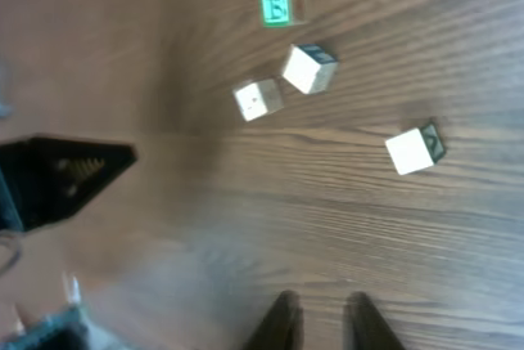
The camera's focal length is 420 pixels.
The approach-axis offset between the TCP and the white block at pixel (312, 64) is 0.28 meters.
